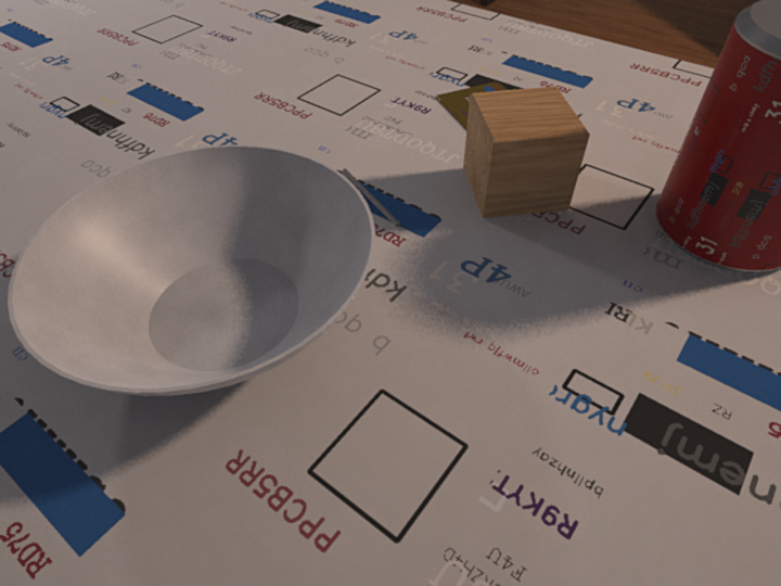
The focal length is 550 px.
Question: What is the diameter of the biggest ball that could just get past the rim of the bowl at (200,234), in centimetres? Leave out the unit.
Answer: 14.7

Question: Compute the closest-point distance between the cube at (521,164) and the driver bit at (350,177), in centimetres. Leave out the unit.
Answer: 4.7

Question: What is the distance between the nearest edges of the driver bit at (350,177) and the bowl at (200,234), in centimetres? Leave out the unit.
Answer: 4.8

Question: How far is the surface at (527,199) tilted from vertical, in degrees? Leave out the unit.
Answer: 0

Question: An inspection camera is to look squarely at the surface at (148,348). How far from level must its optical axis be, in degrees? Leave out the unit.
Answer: 49

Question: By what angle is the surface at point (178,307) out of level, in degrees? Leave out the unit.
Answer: 0

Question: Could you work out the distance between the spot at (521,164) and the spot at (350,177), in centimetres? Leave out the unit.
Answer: 10.6

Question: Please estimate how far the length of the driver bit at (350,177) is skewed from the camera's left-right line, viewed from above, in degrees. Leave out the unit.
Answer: 58

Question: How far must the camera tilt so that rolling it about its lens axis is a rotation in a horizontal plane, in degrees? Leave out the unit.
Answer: 43

